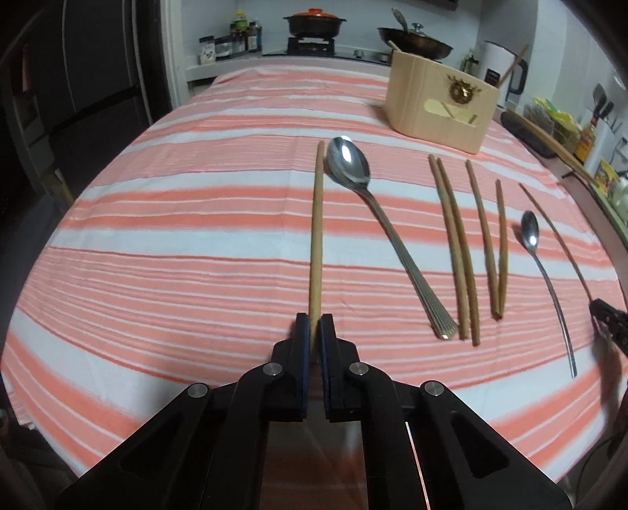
Give an estimate of the distance between the surface at (367, 346) and the surface at (460, 342). [centimetres]

approx. 6.1 cm

Distance from the surface at (430, 289) to the surface at (509, 212)? [centimetres]

approx. 18.3 cm

What's the distance between the surface at (283, 170) and the surface at (203, 115)? [centimetres]

approx. 24.3 cm

How far is the surface at (304, 350) from me, looking through this camera? [centimetres]

approx. 8.9 cm

Guess how far the surface at (509, 212) is from the lens. [centimetres]

approx. 21.1 cm

How far is the surface at (460, 342) from where the picture was taken? [centimetres]

approx. 12.1 cm

